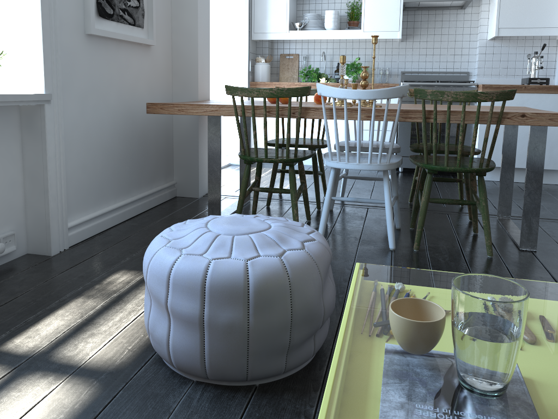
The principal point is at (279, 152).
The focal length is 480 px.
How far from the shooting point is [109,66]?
2715 mm

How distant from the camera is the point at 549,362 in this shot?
7917 millimetres

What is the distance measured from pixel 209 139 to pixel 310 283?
5.43 ft

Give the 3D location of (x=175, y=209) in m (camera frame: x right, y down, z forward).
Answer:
(-0.69, 0.38, 3.21)

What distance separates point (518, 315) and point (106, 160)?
2.48 m

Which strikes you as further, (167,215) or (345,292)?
(167,215)

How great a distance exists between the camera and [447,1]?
15.6ft

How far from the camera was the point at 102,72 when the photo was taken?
265cm

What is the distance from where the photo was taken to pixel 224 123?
13.7 m

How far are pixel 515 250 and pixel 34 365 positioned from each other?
7.30 feet

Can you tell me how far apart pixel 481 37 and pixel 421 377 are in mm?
6911

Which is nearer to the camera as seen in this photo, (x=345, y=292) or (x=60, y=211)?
(x=345, y=292)

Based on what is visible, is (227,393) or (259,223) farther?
(259,223)

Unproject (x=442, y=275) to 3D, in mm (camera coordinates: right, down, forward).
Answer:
(2338, 1754, 6852)

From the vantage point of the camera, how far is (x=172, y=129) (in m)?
3.51

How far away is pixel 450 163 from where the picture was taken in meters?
2.46

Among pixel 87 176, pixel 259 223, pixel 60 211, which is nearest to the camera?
pixel 259 223

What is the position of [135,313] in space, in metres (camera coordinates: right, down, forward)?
(-0.51, 0.58, 1.73)

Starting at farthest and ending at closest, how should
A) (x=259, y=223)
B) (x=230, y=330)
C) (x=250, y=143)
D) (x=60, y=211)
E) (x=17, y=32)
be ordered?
(x=250, y=143) → (x=60, y=211) → (x=17, y=32) → (x=259, y=223) → (x=230, y=330)

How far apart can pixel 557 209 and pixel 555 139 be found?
1064 mm

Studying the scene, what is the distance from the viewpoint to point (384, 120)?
236 cm

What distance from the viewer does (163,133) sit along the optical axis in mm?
3374

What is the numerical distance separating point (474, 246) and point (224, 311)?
1.76 meters
